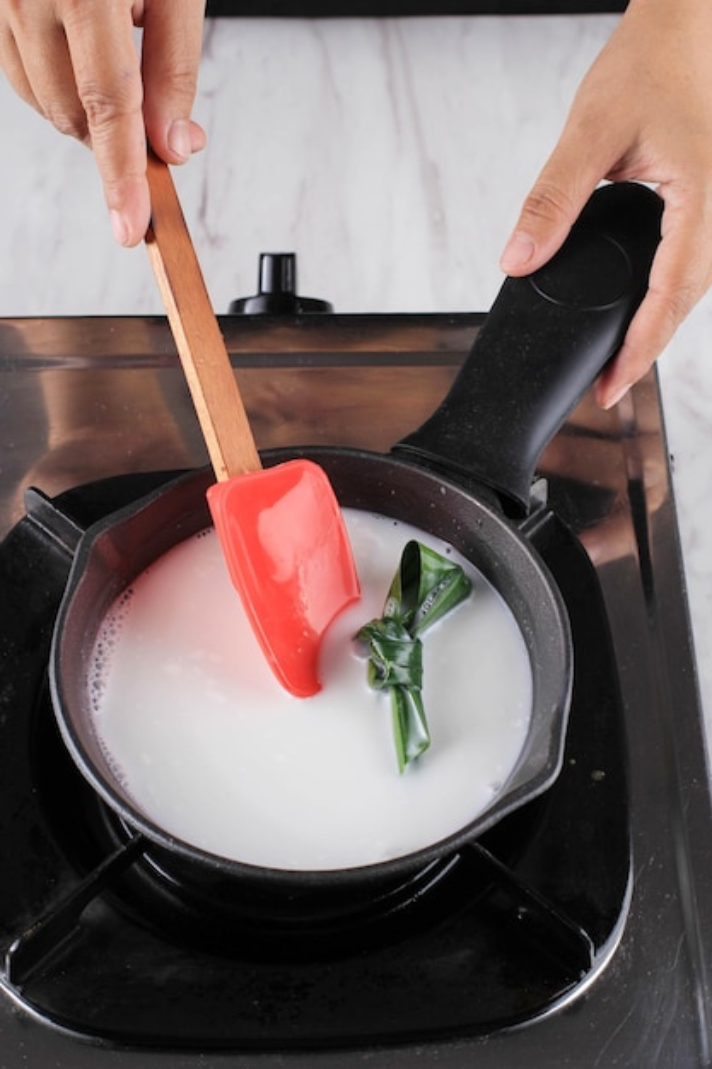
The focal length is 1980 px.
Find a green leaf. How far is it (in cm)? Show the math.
Location: (403, 644)
Edge pixels: (398, 769), (426, 547)
Apparent span = √((426 − 398)² + (769 − 547)²) = 224 px
True span ≈ 8.3 cm
Depth = focal length × true span ÷ apparent span = 1980 × 8.3 ÷ 224 = 73.4 cm
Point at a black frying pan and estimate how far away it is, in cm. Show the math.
Location: (419, 492)
Edge pixels: (116, 810), (659, 221)
Apparent span = √((659 − 116)² + (810 − 221)²) = 801 px
True span ≈ 30.5 cm
Depth = focal length × true span ÷ apparent span = 1980 × 30.5 ÷ 801 = 75.4 cm
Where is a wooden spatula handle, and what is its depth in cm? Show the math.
Location: (197, 330)
Edge pixels: (149, 152), (238, 473)
Apparent span = √((238 − 149)² + (473 − 152)²) = 333 px
True span ≈ 12.3 cm
Depth = focal length × true span ÷ apparent span = 1980 × 12.3 ÷ 333 = 73.1 cm
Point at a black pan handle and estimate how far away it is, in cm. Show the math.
Location: (545, 347)
Edge pixels: (456, 473), (651, 190)
Apparent span = √((651 − 456)² + (473 − 190)²) = 344 px
True span ≈ 13.1 cm
Depth = focal length × true span ÷ apparent span = 1980 × 13.1 ÷ 344 = 75.4 cm
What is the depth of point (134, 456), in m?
0.84
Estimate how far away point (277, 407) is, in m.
0.85
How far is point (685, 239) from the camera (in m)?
0.77
